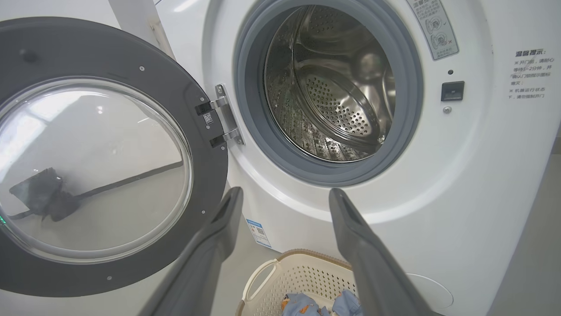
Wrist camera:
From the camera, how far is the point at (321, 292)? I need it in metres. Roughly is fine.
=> 0.51 metres
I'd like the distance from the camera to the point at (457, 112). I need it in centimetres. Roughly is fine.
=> 26 centimetres
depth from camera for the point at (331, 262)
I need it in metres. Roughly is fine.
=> 0.47 metres
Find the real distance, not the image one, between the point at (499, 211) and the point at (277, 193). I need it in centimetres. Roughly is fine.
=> 38 centimetres
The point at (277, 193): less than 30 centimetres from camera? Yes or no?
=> no
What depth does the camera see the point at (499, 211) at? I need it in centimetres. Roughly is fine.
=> 27 centimetres
